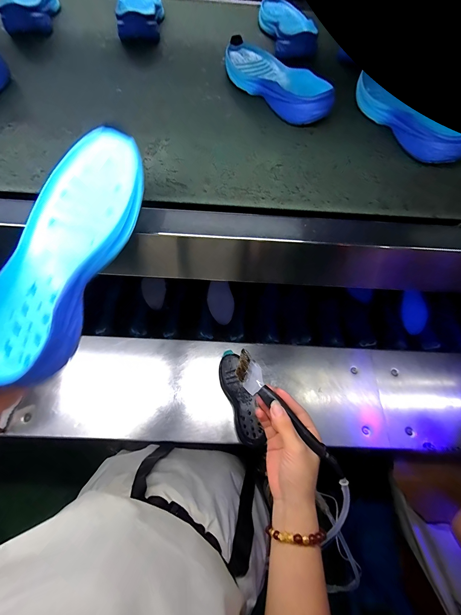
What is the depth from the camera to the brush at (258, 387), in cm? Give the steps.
Edge pixels: (239, 354), (342, 479)
True size parallel to the image plane ≈ 19.9 cm
Size in the image = √((342 − 239)² + (479 − 354)²) = 162 px
Focal length ≈ 260 px
Distance = focal length × true size / size in the image = 260 × 19.9 / 162 = 31.9 cm
